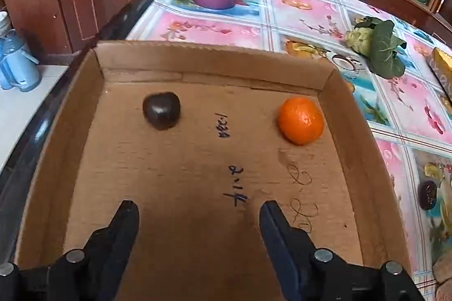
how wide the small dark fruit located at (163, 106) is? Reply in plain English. Side to side, the width of the small dark fruit located at (163, 106) is about 26 millimetres.
